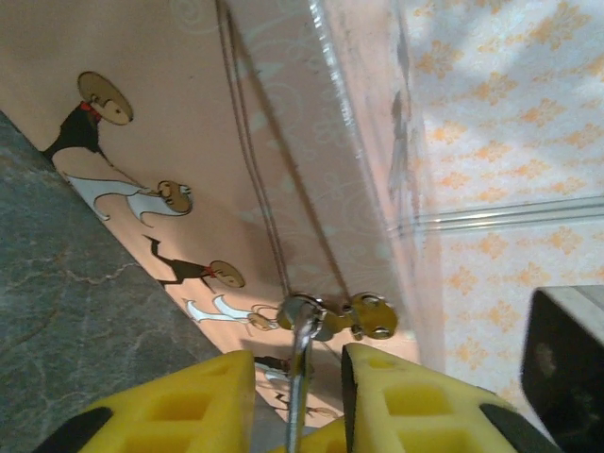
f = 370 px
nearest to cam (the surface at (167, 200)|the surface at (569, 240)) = surface at (167, 200)
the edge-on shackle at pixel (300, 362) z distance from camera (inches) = 4.4
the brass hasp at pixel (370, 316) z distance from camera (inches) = 4.5
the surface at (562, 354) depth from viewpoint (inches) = 4.2
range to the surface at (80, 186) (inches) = 4.1
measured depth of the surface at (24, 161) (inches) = 3.8
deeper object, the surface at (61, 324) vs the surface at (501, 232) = surface at (501, 232)
